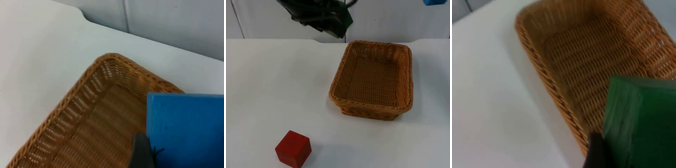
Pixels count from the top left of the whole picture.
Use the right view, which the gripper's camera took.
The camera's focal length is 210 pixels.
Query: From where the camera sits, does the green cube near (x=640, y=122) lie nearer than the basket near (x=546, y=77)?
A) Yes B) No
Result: A
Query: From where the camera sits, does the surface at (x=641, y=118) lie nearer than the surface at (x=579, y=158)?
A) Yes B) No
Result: A
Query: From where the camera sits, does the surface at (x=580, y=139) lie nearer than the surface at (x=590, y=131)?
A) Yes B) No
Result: A
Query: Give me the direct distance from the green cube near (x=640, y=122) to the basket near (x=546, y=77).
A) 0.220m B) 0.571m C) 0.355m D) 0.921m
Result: A
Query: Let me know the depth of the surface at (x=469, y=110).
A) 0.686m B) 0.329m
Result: B
